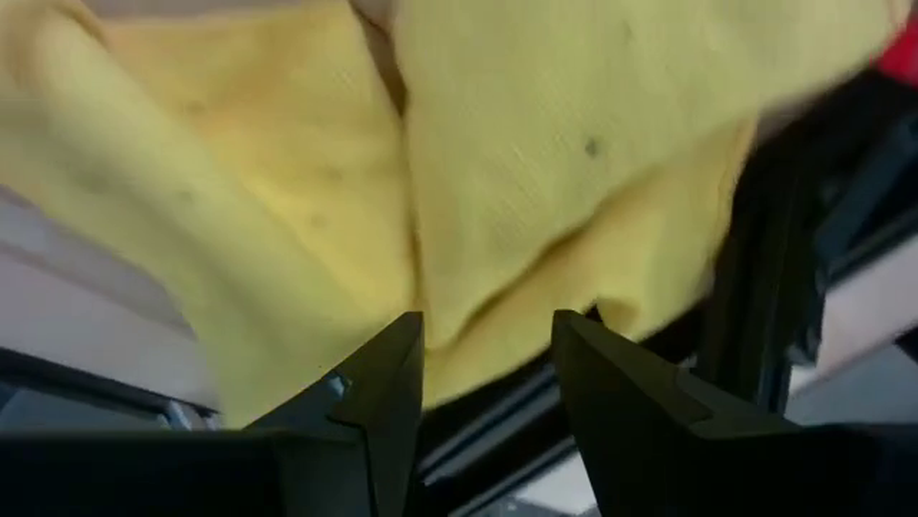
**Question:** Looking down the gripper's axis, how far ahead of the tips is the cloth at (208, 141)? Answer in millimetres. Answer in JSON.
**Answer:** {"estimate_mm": 25}

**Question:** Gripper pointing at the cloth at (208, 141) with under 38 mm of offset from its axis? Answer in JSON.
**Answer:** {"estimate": false}

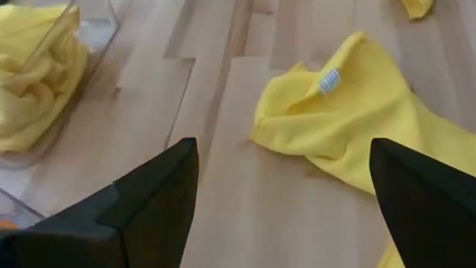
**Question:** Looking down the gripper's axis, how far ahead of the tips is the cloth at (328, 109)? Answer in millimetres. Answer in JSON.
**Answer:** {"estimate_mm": 187}

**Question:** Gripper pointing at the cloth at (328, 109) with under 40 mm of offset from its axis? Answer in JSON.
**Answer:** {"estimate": false}

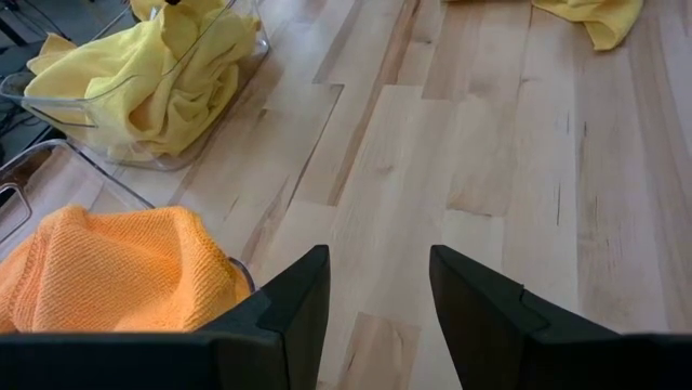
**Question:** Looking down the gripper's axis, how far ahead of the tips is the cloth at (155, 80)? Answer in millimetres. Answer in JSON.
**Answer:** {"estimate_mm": 243}

